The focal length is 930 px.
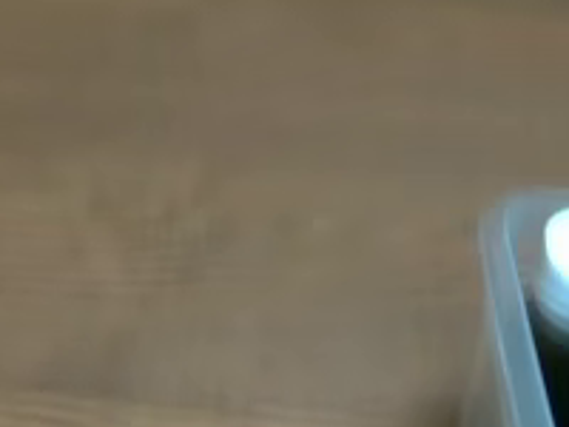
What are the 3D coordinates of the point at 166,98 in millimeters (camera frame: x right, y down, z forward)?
(-67, -64, 512)

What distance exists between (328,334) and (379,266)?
0.049m

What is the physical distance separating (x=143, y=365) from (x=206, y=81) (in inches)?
8.37

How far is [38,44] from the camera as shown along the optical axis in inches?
21.49

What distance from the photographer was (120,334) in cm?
37.7

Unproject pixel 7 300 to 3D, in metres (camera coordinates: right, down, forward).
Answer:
(-0.117, 0.036, 0.385)

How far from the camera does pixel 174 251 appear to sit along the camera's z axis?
417 mm

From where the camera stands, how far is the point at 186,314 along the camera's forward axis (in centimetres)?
38.9

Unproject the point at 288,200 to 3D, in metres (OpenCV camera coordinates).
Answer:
(0.001, -0.007, 0.452)

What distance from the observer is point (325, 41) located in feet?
1.881

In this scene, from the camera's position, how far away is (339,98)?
526mm

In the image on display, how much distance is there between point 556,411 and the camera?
0.285 metres

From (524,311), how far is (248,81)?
29.5 cm

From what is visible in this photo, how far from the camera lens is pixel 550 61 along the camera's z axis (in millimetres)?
580

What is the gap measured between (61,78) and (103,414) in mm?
237

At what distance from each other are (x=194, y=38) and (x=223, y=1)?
0.052 metres

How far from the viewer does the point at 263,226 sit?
437 millimetres
